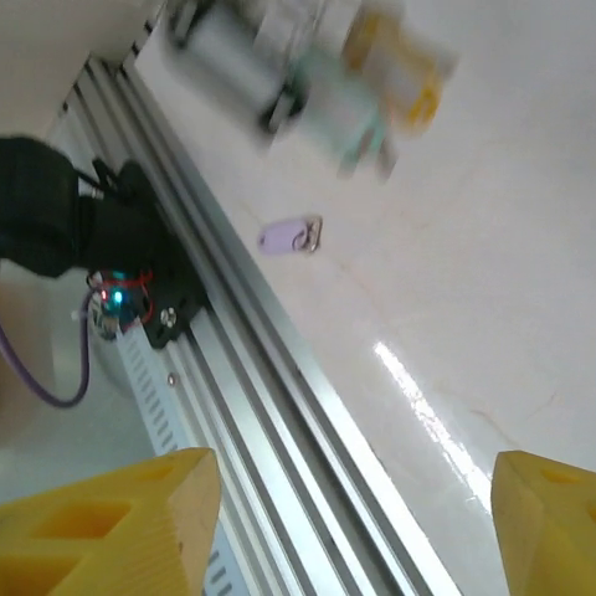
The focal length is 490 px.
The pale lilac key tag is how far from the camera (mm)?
344 mm.
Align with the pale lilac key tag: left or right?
Left.
